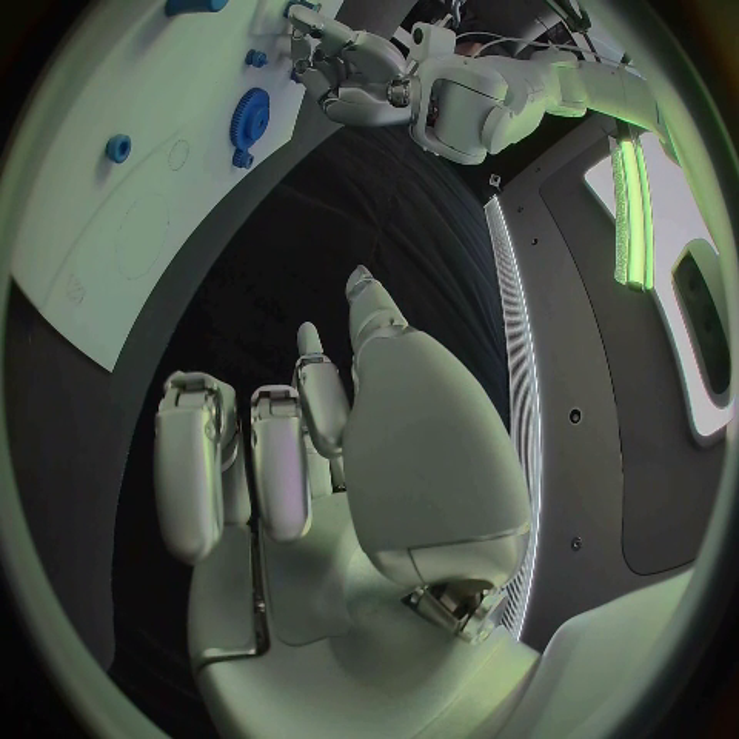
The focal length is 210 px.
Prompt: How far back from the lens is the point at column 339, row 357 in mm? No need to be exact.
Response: That's 601 mm.

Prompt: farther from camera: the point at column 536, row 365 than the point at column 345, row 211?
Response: Yes

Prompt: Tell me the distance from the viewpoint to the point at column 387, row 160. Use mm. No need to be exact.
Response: 1132 mm.

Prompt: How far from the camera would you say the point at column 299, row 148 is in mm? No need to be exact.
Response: Looks like 349 mm.

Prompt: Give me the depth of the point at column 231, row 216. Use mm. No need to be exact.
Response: Around 254 mm.

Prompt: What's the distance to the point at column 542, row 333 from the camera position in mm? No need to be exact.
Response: About 1201 mm.

